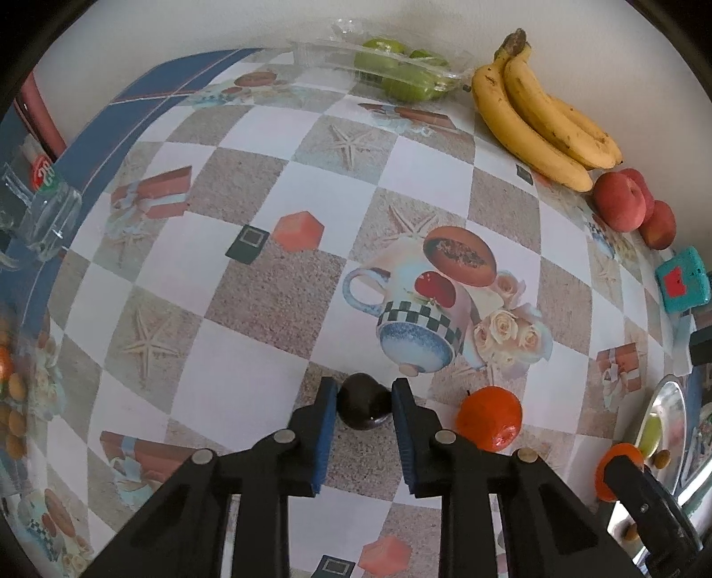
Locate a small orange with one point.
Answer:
(490, 418)

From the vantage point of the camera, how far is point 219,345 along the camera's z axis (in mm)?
137

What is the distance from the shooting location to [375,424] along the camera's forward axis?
0.122 m

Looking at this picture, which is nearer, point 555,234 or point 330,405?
point 330,405

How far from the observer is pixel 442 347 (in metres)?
0.152

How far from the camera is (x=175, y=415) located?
0.401 feet

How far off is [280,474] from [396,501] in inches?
3.72

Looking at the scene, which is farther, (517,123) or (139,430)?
(517,123)

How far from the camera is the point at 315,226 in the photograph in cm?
16.3

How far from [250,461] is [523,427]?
162 millimetres

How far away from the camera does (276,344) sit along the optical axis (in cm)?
14.2

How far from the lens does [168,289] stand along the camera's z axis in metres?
0.141

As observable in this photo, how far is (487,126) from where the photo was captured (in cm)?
22.6

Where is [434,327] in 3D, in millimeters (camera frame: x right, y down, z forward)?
(43, 9, 155)

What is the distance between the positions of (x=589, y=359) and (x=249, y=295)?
0.254 metres

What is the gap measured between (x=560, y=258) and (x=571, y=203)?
0.091 m

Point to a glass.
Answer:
(45, 214)

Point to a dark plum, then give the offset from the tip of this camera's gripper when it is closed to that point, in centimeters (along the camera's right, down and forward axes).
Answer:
(363,407), offset (0.1, 0.8, -1.1)

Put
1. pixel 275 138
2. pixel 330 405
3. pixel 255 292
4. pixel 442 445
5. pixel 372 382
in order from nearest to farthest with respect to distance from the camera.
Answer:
pixel 442 445 → pixel 330 405 → pixel 372 382 → pixel 255 292 → pixel 275 138

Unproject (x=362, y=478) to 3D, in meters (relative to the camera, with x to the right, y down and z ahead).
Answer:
(0.001, 0.089, 0.127)
